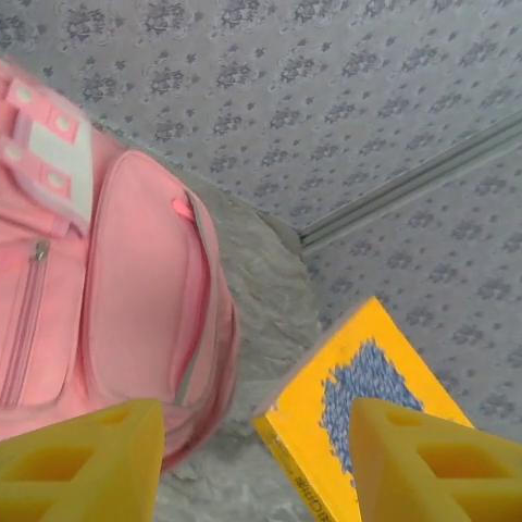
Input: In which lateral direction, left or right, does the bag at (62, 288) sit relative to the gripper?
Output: left
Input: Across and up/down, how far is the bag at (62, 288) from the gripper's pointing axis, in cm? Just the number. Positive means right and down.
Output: [-12.4, 6.3]
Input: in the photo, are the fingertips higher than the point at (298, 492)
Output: yes
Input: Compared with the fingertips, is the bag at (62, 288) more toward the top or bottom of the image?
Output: top
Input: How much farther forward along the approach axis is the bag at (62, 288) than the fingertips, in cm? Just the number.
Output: 17.0
